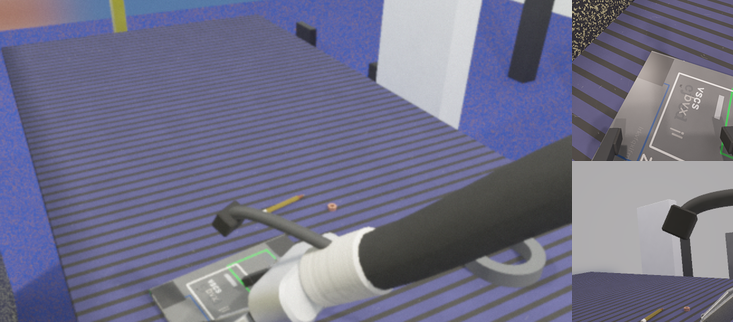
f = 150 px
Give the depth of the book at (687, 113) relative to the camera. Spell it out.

sixteen centimetres

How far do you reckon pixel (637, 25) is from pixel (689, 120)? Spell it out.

seventeen centimetres

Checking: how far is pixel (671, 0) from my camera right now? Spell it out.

twenty-seven centimetres

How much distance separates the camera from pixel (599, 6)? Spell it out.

forty-one centimetres

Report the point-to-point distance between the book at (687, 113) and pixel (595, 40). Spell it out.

seventeen centimetres

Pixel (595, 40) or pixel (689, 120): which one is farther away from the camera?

pixel (595, 40)

